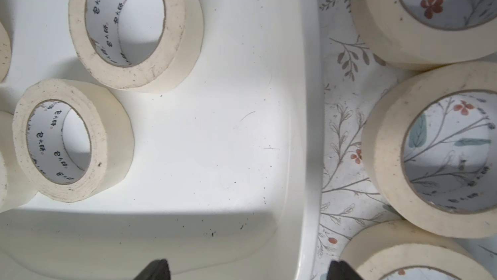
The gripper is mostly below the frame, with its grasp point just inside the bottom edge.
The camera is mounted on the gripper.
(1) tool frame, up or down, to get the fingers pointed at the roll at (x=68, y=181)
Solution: Move down.
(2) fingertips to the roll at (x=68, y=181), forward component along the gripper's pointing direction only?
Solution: 5.3 inches along the approach axis.
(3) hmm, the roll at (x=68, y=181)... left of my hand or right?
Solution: From what I can see, left.
